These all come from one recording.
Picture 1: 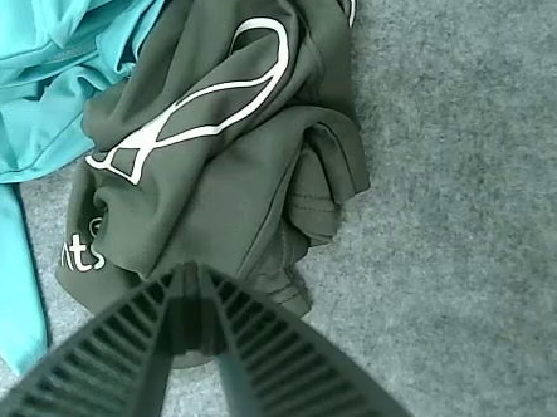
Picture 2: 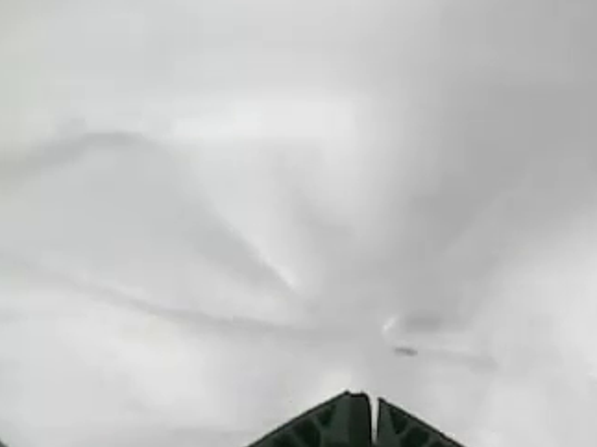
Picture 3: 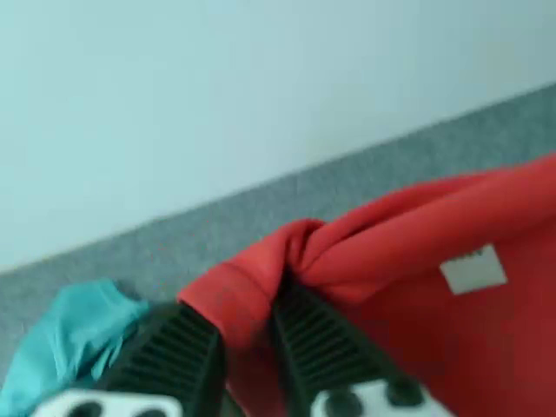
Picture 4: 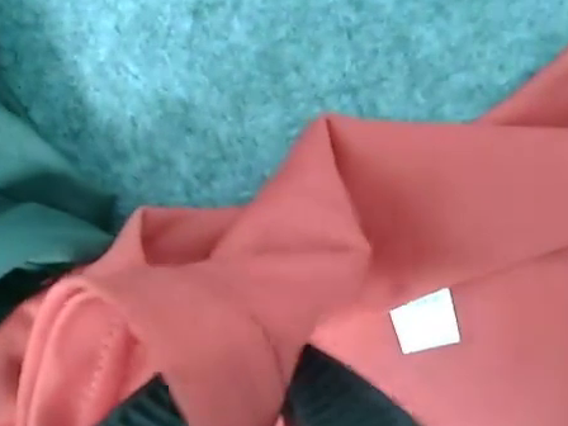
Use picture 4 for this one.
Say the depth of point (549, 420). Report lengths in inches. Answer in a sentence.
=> The camera sees point (549, 420) at a depth of 6 inches.
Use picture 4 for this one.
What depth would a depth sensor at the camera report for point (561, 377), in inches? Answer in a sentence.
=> The estimated depth of point (561, 377) from the camera is 5 inches.
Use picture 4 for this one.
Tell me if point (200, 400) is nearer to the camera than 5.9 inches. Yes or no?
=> yes
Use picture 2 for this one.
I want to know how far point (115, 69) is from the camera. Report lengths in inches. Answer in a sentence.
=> The distance between the camera and point (115, 69) comes out to 6 inches.
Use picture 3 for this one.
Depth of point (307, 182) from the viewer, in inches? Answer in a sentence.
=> The estimated depth of point (307, 182) from the camera is 19 inches.
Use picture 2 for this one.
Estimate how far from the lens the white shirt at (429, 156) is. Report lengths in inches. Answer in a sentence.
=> Along the camera's viewing axis, the white shirt at (429, 156) is 6 inches out.
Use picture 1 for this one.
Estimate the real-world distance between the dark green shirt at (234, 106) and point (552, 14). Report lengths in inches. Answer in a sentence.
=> Between the dark green shirt at (234, 106) and point (552, 14), the distance is 6 inches.
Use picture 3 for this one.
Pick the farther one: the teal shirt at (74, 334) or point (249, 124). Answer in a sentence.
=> Between the teal shirt at (74, 334) and point (249, 124), the object deeper in the scene is point (249, 124).
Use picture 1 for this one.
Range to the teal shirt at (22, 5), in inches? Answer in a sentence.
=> The teal shirt at (22, 5) is at a depth of 9 inches.
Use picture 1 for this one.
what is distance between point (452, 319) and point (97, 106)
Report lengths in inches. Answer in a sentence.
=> A string stretched from point (452, 319) to point (97, 106) would measure 7 inches.
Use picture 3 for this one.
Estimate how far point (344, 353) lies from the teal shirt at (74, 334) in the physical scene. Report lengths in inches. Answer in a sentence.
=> distance from the teal shirt at (74, 334) to point (344, 353) is roughly 15 inches
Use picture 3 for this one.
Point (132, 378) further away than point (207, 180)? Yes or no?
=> no
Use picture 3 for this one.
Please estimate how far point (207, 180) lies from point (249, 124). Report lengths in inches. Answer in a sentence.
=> Point (207, 180) and point (249, 124) sit about 4 inches from each other.
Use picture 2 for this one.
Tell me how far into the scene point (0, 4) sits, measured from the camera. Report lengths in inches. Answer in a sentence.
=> Measured from the camera, point (0, 4) is 6 inches away.
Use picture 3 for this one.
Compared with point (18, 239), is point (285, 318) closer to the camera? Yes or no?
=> yes
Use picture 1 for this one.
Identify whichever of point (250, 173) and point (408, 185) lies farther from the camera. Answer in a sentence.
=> Between point (408, 185) and point (250, 173), the one that lies farther from the camera is point (408, 185).
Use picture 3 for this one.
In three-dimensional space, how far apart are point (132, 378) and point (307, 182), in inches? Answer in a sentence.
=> The Euclidean distance from point (132, 378) to point (307, 182) measures 17 inches.
